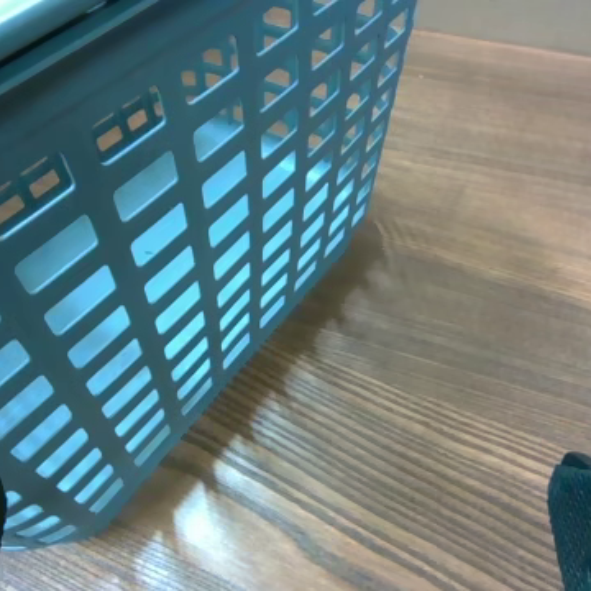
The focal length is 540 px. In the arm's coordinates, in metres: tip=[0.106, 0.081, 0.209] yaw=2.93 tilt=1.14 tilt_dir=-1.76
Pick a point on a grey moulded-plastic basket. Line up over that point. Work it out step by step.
Grey moulded-plastic basket: pixel (102, 251)
Spot straight below the gripper: below the image
Error right in the image ≈ -0.058 m
Error up in the image ≈ 0.083 m
Image right, in the arm's axes = (cos(yaw), sin(yaw)) = (cos(2.93), sin(2.93)) = (-0.978, 0.210)
Image up, in the arm's axes = (-sin(yaw), cos(yaw)) = (-0.210, -0.978)
Move = error right · image right + error up · image up = -0.058 · (-0.978, 0.210) + 0.083 · (-0.210, -0.978) = (0.039, -0.093) m
New position = tip + move = (0.106, 0.081) + (0.039, -0.093) = (0.145, -0.012) m
Length of the move = √(0.039² + (-0.093)²) = 0.101 m
Already lined up (within 0.02 m)? 0.101 ≥ 0.02, so no
